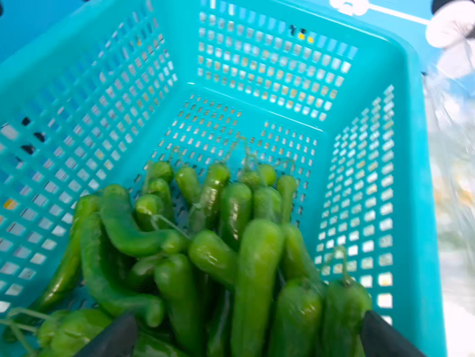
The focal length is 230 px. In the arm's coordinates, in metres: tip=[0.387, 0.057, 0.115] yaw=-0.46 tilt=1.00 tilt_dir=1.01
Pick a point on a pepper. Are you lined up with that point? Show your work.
Pepper: at (118, 300)
Going straight down, the gripper lands at: (234, 327)
Gap right in the image ≈ -0.064 m
Gap up in the image ≈ 0.012 m
Image right, in the arm's axes = (cos(yaw), sin(yaw)) = (cos(-0.46), sin(-0.46)) = (0.896, -0.444)
Image up, in the arm's axes = (-sin(yaw), cos(yaw)) = (0.444, 0.896)
Move = gap right * image right + gap up * image up = -0.064 * (0.896, -0.444) + 0.012 * (0.444, 0.896) = (-0.052, 0.039) m
Target = tip + move = (0.387, 0.057) + (-0.052, 0.039) = (0.335, 0.096) m
Length of the move = sqrt((-0.052)^2 + 0.039^2) = 0.065 m
Lined up (within 0.02 m)? 0.065 >= 0.02, so no
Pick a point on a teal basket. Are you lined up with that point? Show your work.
Teal basket: at (143, 79)
Going straight down, the gripper lands at: (234, 327)
Gap right in the image ≈ -0.100 m
Gap up in the image ≈ 0.225 m
Image right, in the arm's axes = (cos(yaw), sin(yaw)) = (cos(-0.46), sin(-0.46)) = (0.896, -0.444)
Image up, in the arm's axes = (-sin(yaw), cos(yaw)) = (0.444, 0.896)
Move = gap right * image right + gap up * image up = -0.100 * (0.896, -0.444) + 0.225 * (0.444, 0.896) = (0.010, 0.246) m
Target = tip + move = (0.387, 0.057) + (0.010, 0.246) = (0.397, 0.303) m
Length of the move = sqrt(0.010^2 + 0.246^2) = 0.246 m
Lined up (within 0.02 m)? 0.246 >= 0.02, so no
